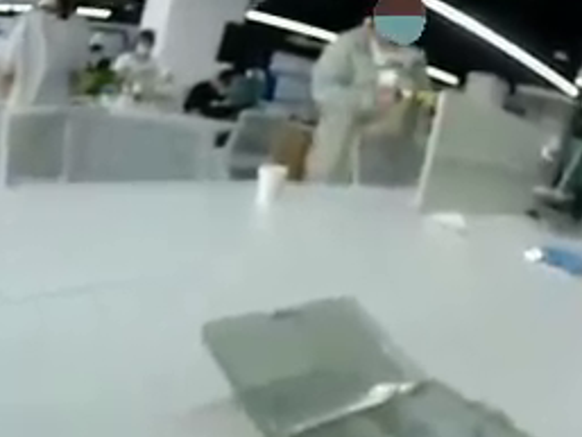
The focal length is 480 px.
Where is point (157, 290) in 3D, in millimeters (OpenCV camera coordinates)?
(-173, 85, 599)

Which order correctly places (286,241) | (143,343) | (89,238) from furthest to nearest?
(286,241)
(89,238)
(143,343)

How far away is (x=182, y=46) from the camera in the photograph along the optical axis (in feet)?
17.852

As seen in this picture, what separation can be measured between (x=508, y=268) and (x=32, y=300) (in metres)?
0.904

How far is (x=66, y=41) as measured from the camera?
6.990ft

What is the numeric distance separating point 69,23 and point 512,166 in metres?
2.144

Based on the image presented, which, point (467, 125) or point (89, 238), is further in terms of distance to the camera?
point (467, 125)

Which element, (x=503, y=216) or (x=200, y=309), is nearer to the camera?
(x=200, y=309)

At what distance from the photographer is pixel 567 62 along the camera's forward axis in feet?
15.298

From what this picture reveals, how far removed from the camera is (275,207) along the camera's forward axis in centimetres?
117.1

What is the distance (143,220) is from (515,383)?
0.710m

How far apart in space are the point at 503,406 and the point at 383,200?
1.101 m

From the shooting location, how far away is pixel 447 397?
35.7 cm

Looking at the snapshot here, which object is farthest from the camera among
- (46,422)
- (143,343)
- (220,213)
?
(220,213)

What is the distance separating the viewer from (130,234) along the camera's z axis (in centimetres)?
81.1

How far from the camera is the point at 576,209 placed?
6.534ft

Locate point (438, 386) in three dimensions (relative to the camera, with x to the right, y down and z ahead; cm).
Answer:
(12.1, 14.0, 37.2)

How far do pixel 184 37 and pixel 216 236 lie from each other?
17.090 feet

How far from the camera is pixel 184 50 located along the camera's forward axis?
215.08 inches

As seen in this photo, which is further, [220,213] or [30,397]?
[220,213]

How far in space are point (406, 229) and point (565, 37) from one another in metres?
4.845

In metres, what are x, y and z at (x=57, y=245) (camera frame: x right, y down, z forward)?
(-0.377, 0.026, 0.709)

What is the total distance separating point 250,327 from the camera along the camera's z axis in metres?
0.388
